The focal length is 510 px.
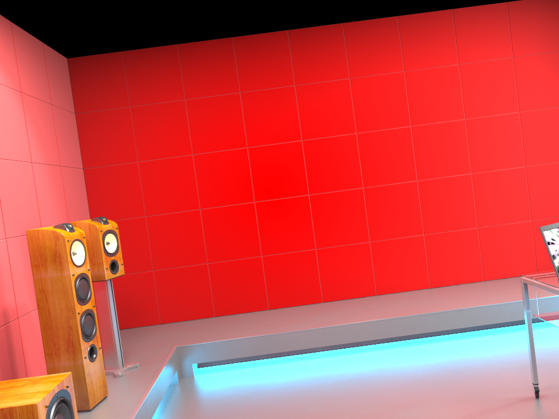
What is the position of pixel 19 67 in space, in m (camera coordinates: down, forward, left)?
(-1.01, 3.63, 1.85)

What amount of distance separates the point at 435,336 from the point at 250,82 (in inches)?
106

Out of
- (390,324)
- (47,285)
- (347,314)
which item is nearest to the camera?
(47,285)

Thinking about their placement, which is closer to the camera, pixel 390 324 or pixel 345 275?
pixel 390 324

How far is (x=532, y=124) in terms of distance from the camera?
4.69 metres

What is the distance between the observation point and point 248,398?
3.36m

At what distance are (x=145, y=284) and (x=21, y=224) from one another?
1520mm

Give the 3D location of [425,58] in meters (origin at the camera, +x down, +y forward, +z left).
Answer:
(-1.37, 4.65, -1.32)

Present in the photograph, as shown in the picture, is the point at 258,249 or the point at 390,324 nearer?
the point at 390,324

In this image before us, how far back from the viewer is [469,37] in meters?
4.65

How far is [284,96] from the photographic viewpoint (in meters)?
4.63

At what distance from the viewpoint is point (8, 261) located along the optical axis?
10.3 ft

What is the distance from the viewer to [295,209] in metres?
4.67

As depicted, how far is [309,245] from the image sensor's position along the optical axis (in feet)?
15.4

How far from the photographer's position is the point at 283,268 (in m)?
4.69

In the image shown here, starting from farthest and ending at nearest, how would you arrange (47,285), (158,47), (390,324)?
(158,47) → (390,324) → (47,285)

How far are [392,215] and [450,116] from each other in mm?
1039

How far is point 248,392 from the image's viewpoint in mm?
3455

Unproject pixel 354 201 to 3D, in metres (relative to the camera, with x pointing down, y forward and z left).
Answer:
(-0.08, 4.68, -0.68)

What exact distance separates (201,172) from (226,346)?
160 centimetres

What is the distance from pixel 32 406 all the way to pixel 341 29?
3.86 metres

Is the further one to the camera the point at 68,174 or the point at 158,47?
the point at 158,47

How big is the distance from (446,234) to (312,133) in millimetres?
1535
